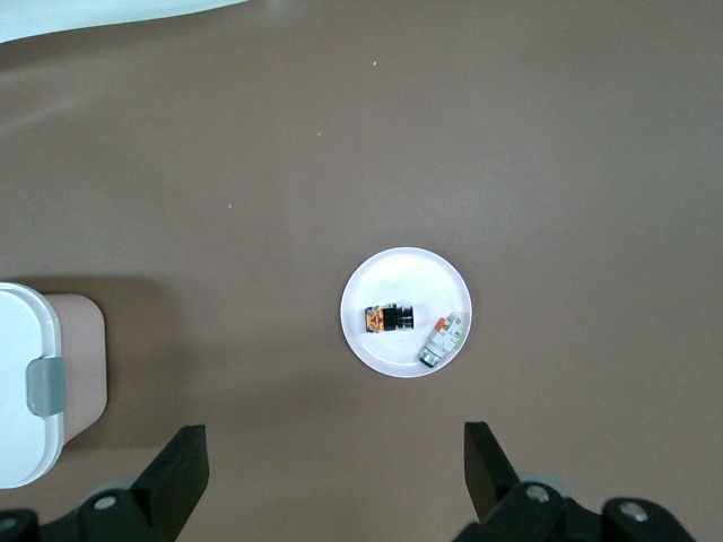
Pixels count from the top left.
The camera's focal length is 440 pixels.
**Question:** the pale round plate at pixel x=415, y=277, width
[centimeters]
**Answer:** 18.5 cm.

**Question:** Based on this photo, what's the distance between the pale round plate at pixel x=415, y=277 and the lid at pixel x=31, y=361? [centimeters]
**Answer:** 48.1 cm.

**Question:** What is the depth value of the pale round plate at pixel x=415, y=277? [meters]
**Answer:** 0.628 m.

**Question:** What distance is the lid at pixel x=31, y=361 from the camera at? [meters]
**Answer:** 0.492 m.

